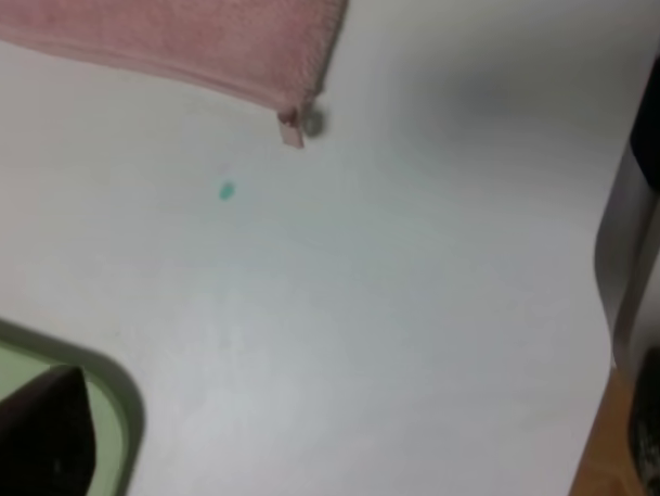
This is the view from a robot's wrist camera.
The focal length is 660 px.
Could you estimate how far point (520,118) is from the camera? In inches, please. I'd say 11.1 in.
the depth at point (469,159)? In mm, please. Around 286 mm.
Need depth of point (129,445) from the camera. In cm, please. The camera is 32.1 cm from point (129,445).
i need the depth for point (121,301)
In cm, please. 31.2 cm or so.
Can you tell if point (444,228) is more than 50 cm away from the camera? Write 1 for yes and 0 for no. 0
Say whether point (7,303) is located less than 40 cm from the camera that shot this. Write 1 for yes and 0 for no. 1
